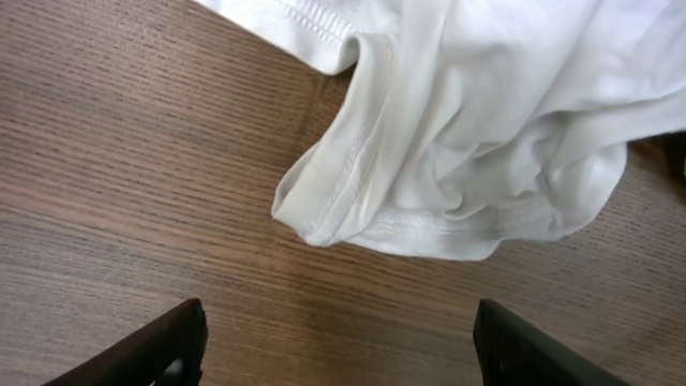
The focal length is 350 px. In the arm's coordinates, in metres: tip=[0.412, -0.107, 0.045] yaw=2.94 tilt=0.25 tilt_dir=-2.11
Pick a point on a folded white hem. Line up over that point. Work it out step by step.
Folded white hem: pixel (429, 233)
Where the gripper would land: (330, 243)
Gap right in the picture ≈ 0.041 m
Gap up in the picture ≈ 0.006 m
Picture right, in the arm's axes = (cos(yaw), sin(yaw)) = (cos(2.94), sin(2.94)) = (-0.980, 0.200)
Picture up, in the arm's axes = (-sin(yaw), cos(yaw)) = (-0.200, -0.980)
Move = gap right * picture right + gap up * picture up = 0.041 * (-0.980, 0.200) + 0.006 * (-0.200, -0.980) = (-0.041, 0.002) m
New position = tip + move = (0.412, -0.107) + (-0.041, 0.002) = (0.371, -0.105) m
Distance to move = sqrt((-0.041)^2 + 0.002^2) = 0.041 m
Lined up before moving (within 0.02 m)? 0.041 >= 0.02, so no
